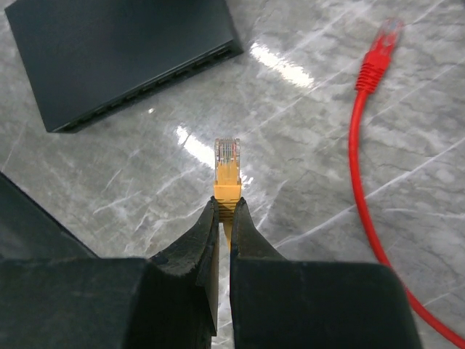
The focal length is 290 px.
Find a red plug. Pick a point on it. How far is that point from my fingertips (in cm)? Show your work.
Where the fingertips would meet: pixel (227, 208), depth ≈ 14.9 cm
Red plug: pixel (376, 61), depth ≈ 16.3 cm
Ahead = object depth − fingertip depth = 16.3 − 14.9 = 1.4 cm
Right of the fingertips ≈ 8.5 cm
Down from the fingertips ≈ -8.2 cm
Total distance = √(ahead² + right² + down²) = √(1.4² + 8.5² + (-8.2)²) = 11.9 cm
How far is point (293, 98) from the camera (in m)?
0.188
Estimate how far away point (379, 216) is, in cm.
18.0
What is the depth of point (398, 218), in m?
0.177
